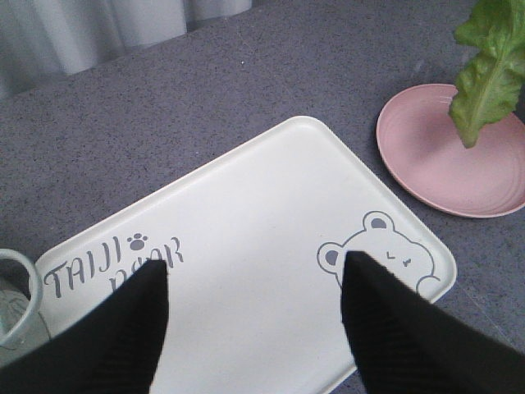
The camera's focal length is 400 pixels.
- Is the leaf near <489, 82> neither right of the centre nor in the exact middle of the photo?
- No.
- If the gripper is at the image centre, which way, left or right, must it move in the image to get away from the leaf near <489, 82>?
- Left.
